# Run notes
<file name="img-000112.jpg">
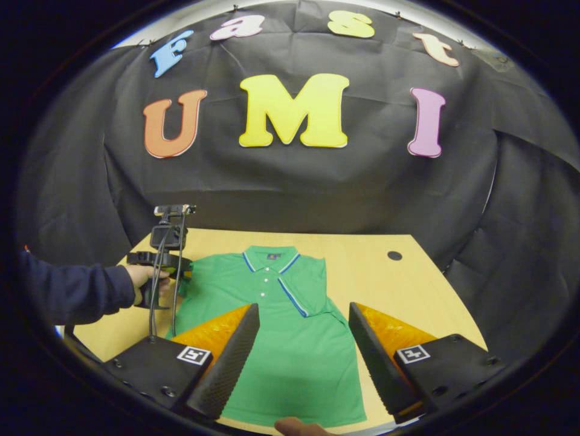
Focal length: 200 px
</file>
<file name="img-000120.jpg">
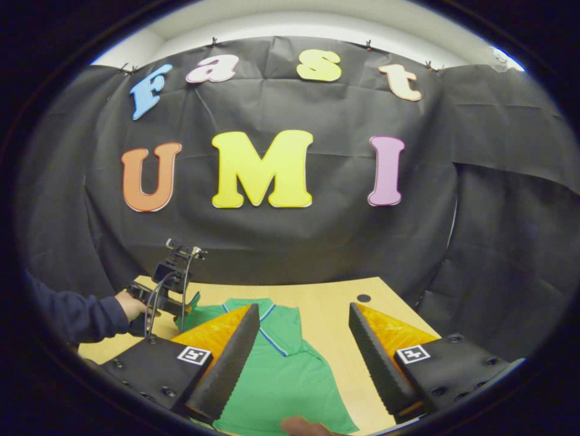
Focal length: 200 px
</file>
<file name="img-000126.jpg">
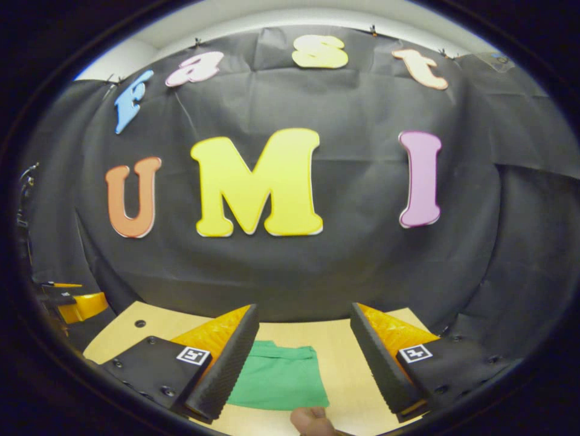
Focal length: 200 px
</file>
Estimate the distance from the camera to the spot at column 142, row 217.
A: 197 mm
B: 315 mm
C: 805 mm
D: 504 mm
D
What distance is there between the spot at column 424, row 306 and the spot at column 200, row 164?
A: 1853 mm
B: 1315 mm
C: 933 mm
C
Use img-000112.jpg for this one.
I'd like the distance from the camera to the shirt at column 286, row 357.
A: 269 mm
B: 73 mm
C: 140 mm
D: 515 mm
A
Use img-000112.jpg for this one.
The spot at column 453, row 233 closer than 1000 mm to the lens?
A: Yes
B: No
A
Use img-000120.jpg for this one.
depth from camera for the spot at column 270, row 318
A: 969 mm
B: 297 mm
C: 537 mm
C
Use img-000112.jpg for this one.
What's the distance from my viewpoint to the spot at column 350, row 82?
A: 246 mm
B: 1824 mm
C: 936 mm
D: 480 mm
D
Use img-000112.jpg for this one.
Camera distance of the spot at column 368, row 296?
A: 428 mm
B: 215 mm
A
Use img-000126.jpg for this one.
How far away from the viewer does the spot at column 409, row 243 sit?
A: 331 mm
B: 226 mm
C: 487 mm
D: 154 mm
C
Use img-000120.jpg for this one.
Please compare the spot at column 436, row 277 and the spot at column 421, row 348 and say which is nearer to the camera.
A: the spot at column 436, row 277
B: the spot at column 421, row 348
B
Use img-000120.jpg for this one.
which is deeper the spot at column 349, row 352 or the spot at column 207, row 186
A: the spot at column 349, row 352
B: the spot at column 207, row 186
B
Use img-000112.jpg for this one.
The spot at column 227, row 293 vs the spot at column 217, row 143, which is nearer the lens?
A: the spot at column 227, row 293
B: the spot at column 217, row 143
A
